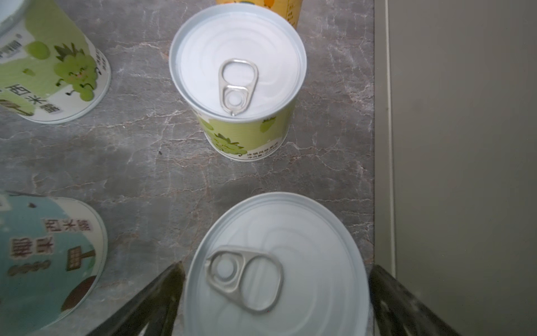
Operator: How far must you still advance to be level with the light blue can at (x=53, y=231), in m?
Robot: 0.014 m
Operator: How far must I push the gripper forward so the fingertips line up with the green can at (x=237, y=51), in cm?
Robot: 6.2 cm
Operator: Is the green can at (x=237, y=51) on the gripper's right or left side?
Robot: left
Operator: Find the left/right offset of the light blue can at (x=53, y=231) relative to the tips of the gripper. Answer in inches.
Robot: 4.5 in to the left
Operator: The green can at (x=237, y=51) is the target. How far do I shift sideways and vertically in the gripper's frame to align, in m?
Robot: 0.019 m to the left; 0.094 m up
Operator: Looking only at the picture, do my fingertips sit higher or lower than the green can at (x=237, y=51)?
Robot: lower
